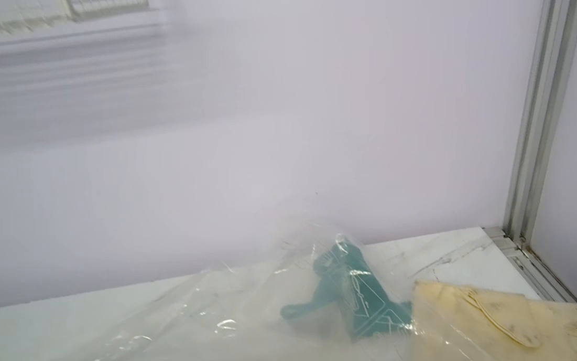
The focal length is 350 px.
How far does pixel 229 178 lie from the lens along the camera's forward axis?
508 mm

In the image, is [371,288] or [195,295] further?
[195,295]

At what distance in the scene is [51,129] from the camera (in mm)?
474

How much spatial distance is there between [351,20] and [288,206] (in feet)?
0.795

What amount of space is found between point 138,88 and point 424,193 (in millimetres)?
408

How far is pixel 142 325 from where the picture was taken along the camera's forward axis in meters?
0.462

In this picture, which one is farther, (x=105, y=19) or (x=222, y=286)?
(x=222, y=286)

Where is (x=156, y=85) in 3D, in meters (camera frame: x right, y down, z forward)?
(-0.153, -0.101, 0.457)

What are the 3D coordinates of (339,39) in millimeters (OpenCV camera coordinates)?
(63, -154, 439)

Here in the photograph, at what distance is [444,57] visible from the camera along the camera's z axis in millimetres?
453

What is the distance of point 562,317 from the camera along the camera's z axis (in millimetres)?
342

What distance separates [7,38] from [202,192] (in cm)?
24.6

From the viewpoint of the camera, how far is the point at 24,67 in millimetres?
445

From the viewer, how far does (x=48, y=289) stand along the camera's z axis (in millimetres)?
558

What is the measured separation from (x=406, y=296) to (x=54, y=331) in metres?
0.459

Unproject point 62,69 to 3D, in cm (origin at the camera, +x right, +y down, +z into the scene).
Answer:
(-25.0, -11.2, 44.7)

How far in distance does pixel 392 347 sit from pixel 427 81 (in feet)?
1.043

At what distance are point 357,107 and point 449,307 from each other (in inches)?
10.34

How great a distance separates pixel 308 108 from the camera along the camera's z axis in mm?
475

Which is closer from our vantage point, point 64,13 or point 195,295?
point 64,13

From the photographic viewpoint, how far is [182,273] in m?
0.560
